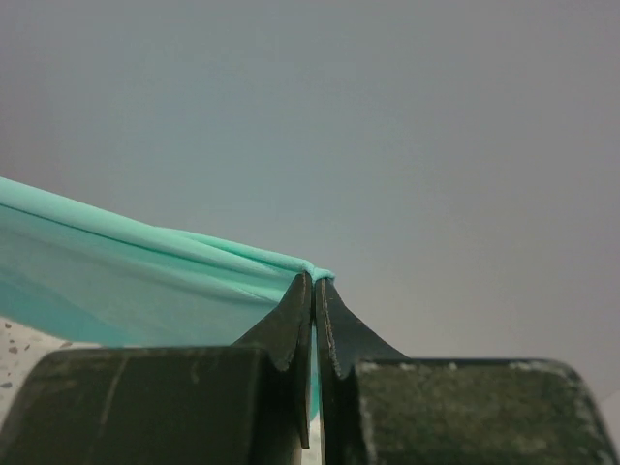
Is the spot at (256,162) set back farther from the camera than the spot at (584,247)? (Y/N)

Y

Is the spot at (470,297) set back farther from the camera than the spot at (472,198)? (Y/N)

Y

Is the spot at (137,18) set back farther from the camera than the spot at (139,139)? (Y/N)

N

